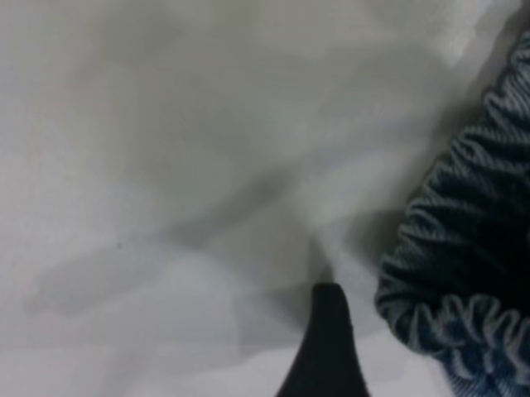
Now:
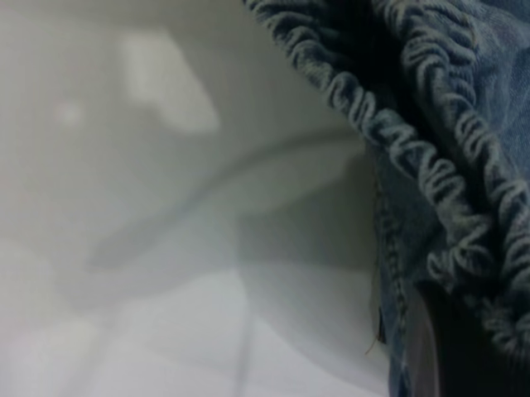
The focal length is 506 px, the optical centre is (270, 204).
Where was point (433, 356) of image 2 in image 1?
on the gripper
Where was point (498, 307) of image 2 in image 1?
on the gripper
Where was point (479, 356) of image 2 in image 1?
on the gripper
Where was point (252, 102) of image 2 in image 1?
out of view
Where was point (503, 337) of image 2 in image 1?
on the gripper
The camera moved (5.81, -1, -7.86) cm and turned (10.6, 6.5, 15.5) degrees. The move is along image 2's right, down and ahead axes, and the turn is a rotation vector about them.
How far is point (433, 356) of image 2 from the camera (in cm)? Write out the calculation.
In image 1: it moves with the camera, so can't triangulate
Estimated depth ≈ 9.4 cm
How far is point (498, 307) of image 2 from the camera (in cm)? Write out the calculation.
In image 1: it moves with the camera, so can't triangulate
Estimated depth ≈ 10.9 cm
